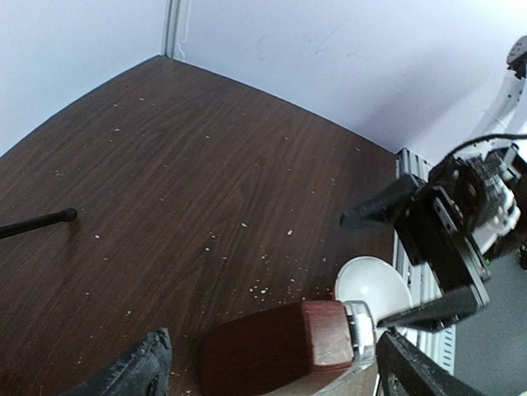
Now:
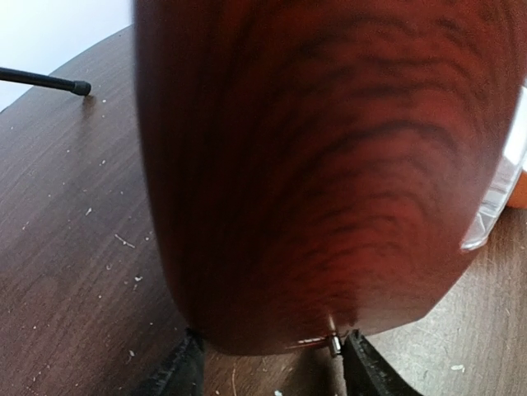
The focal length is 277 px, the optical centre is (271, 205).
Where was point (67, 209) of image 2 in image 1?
[116, 349]
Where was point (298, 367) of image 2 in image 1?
out of view
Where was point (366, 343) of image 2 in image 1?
on the gripper
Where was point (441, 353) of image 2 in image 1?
out of view
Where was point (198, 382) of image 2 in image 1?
on the gripper
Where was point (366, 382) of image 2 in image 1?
on the gripper
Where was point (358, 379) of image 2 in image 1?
on the gripper
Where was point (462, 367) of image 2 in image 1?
out of view
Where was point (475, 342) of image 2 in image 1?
out of view
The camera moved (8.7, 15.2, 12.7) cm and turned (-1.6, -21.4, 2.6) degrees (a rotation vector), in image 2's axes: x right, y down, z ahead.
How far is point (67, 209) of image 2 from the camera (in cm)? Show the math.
In image 1: (116, 349)
Lens distortion: too large to triangulate
Depth by eye ≈ 16.4 cm
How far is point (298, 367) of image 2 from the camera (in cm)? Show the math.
In image 1: out of view, so can't triangulate
Depth by eye ≈ 10.4 cm
